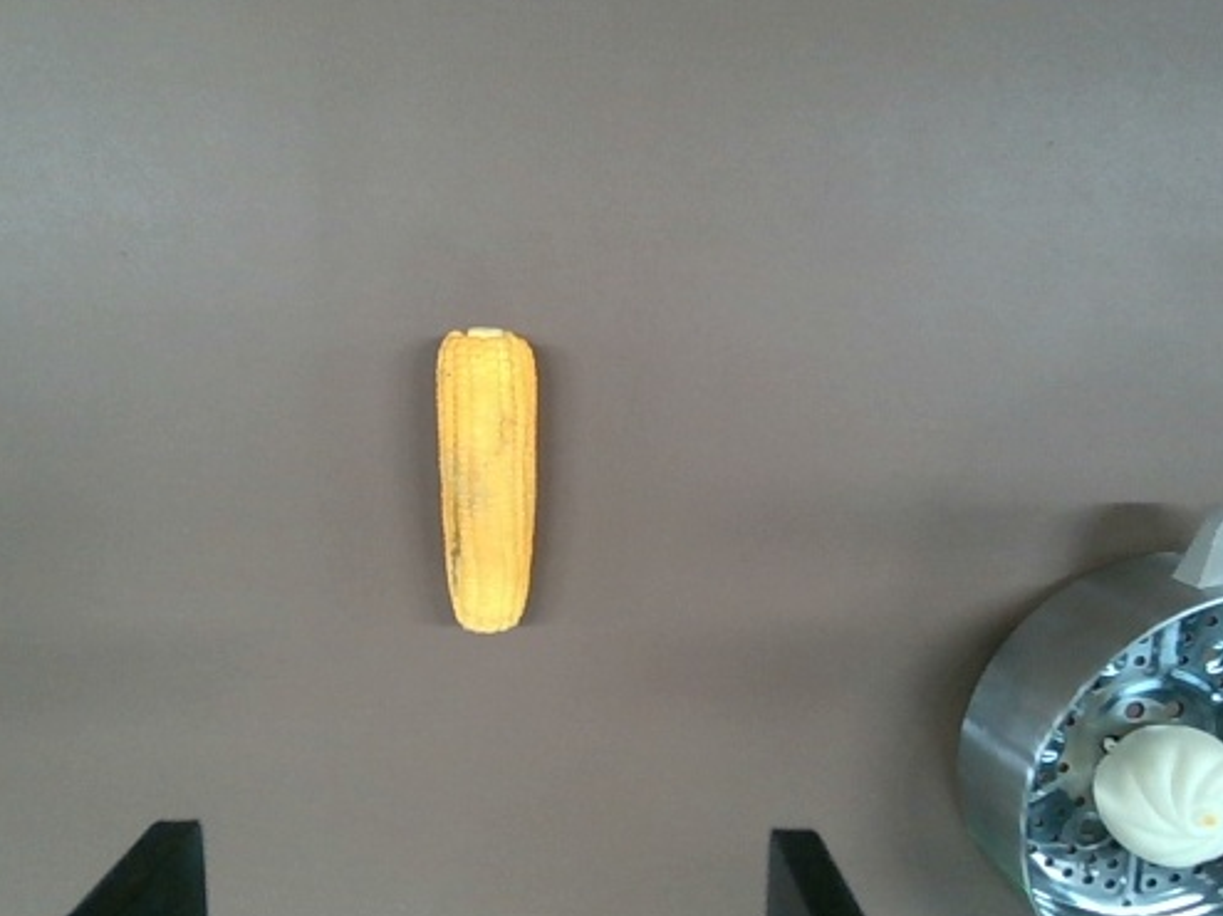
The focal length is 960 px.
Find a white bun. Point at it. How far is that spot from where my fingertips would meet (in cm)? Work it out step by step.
Where the fingertips would meet: pixel (495, 850), depth ≈ 16.4 cm
White bun: pixel (1164, 793), depth ≈ 51.8 cm
Ahead = object depth − fingertip depth = 51.8 − 16.4 = 35.4 cm
Right of the fingertips ≈ 34.2 cm
Down from the fingertips ≈ 10.0 cm
Distance = √(ahead² + right² + down²) = √(35.4² + 34.2² + 10.0²) = 50.2 cm
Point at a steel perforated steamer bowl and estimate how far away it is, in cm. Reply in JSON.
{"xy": [1008, 773], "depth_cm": 49.5}
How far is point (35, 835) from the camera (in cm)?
55.3
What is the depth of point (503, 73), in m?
0.477
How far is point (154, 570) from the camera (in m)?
0.523
